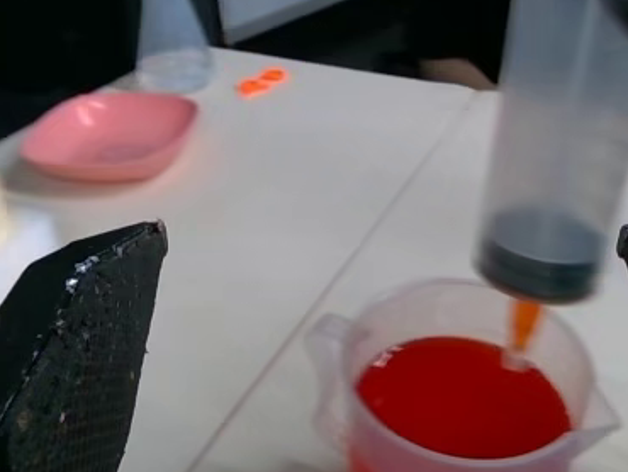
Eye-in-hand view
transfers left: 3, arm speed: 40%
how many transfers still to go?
3 transfers
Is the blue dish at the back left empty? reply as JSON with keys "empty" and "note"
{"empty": true, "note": "the dish is pink, not blue"}
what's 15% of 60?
9
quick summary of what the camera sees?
A large clear syringe-like tube with an orange tip dips into a clear jug of red liquid on a white table, with a pink dish and a small orange item further back.
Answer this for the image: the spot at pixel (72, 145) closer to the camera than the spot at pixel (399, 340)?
No
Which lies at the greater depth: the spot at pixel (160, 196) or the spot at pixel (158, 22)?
The spot at pixel (158, 22)
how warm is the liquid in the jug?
can't tell from a photo
